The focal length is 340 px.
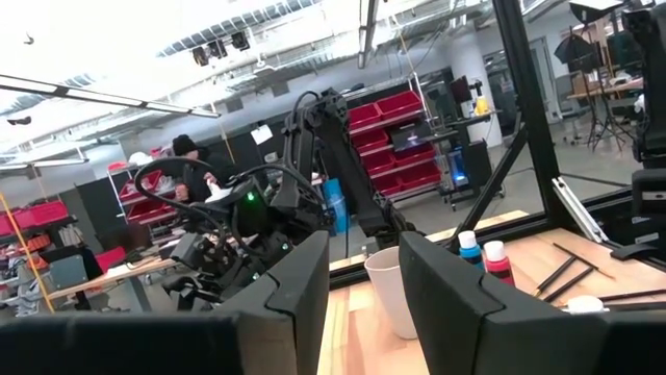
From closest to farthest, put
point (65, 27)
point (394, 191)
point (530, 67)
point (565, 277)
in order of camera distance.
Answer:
point (565, 277)
point (530, 67)
point (65, 27)
point (394, 191)

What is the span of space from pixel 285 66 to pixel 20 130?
142.91 inches

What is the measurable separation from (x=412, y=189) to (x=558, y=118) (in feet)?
8.943

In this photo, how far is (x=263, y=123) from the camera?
495.3cm

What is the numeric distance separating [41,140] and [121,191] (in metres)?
1.283

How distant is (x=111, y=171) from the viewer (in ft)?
15.320

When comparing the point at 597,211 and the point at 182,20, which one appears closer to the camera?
the point at 597,211

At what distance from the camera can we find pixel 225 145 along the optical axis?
493.1cm

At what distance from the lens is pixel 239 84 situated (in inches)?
192.70

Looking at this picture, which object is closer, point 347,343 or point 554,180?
point 347,343

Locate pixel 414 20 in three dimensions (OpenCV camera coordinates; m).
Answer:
(1.065, -2.297, 4.522)

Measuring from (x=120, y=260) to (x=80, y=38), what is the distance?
243.0cm

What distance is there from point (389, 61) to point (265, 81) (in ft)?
6.115

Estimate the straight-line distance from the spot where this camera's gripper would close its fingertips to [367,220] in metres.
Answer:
0.617

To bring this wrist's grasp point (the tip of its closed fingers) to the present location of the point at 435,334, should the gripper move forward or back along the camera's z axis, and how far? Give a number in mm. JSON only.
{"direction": "back", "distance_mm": 30}

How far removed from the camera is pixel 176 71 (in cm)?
430.6

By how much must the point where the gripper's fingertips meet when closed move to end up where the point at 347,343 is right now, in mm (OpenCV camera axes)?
(8, 227, 432)

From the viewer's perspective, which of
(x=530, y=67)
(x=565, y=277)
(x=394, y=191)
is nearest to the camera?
(x=565, y=277)

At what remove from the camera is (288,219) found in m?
0.479

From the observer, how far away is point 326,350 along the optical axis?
540 millimetres

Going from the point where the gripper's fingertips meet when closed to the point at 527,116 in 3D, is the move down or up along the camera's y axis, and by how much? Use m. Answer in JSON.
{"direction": "up", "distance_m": 0.171}

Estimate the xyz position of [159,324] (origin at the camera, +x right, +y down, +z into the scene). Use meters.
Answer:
(-0.019, 0.014, 0.035)

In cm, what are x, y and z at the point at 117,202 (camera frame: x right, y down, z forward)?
(-306.8, 16.9, 468.6)

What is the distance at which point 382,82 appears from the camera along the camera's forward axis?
195.33 inches

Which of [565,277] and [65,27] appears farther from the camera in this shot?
[65,27]

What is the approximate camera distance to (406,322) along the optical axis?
1.610ft

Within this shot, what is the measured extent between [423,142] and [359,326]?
13.381ft
